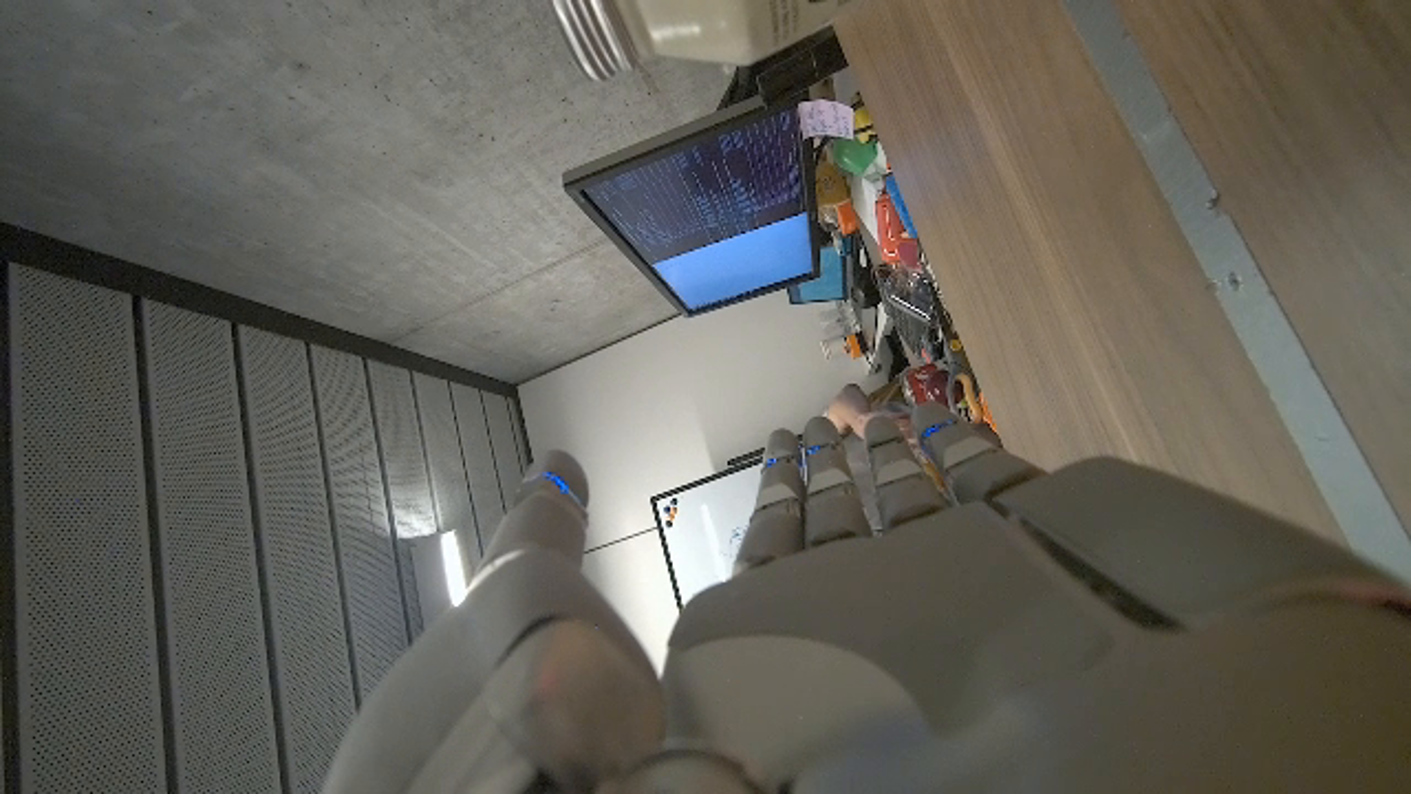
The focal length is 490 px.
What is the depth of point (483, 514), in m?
2.083
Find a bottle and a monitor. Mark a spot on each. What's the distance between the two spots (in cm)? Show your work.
Bottle: pixel (625, 31), depth ~ 14.3 cm
Monitor: pixel (697, 197), depth ~ 83.1 cm
Difference across the image ~ 24.5 cm
Depth difference = 83.1 - 14.3 = 68.8 cm
Straight-line distance = sqrt(difference across the image**2 + depth difference**2) = sqrt(24.5**2 + 68.8**2) = 73.0 cm
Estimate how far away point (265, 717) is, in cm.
117.0
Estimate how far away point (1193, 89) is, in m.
0.157
